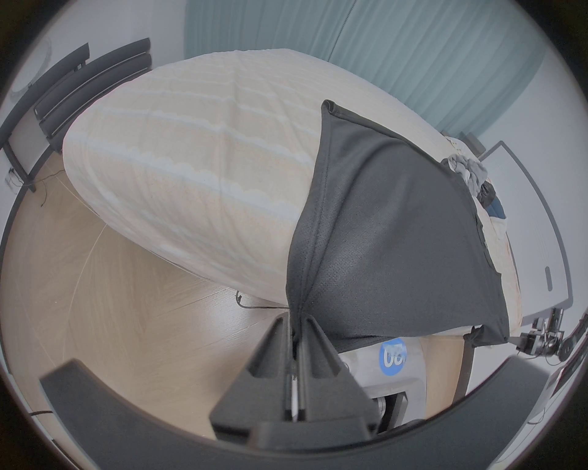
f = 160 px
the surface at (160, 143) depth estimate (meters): 0.133
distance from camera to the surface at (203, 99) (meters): 0.182
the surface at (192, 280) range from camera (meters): 0.456
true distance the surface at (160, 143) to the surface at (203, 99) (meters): 0.120
